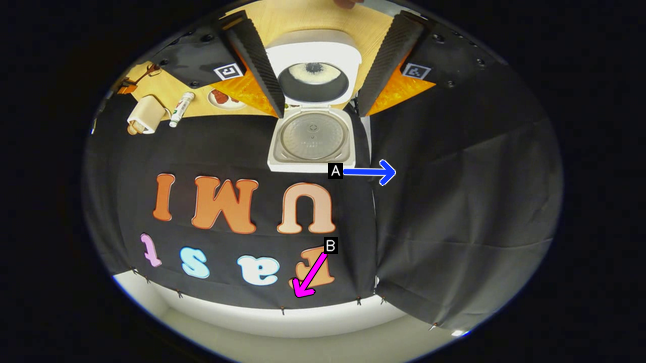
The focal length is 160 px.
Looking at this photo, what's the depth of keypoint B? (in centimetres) It's roughly 75.6 cm from the lens.
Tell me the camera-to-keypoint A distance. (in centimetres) Depth: 87.3 cm.
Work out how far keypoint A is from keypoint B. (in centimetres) I'd say 103.0 cm.
